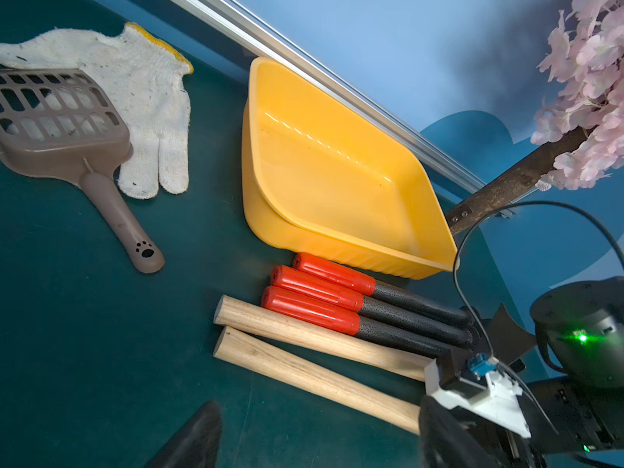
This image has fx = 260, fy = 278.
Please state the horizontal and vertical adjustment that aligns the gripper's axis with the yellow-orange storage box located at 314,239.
left 0.4 cm and down 2.1 cm
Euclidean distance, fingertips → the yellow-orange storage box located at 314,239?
roughly 18.6 cm
